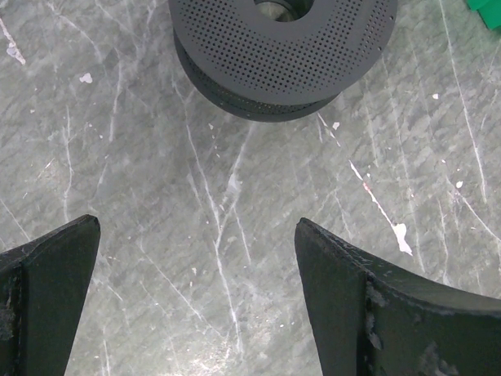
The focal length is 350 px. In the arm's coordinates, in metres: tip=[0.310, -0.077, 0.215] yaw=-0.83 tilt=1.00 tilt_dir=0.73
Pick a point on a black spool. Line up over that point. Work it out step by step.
Black spool: pixel (278, 42)
Where the gripper would land: (199, 222)
Gap right in the picture ≈ 0.065 m
Gap up in the picture ≈ 0.151 m
Picture right, in the arm's axes = (cos(yaw), sin(yaw)) = (cos(-0.83), sin(-0.83)) = (0.675, -0.738)
Picture up, in the arm's axes = (-sin(yaw), cos(yaw)) = (0.738, 0.675)
Move = gap right * picture right + gap up * picture up = 0.065 * (0.675, -0.738) + 0.151 * (0.738, 0.675) = (0.155, 0.054) m
Target = tip + move = (0.310, -0.077) + (0.155, 0.054) = (0.465, -0.023) m
Length of the move = sqrt(0.155^2 + 0.054^2) = 0.164 m
Lined up before the move (within 0.02 m)? 0.164 >= 0.02, so no
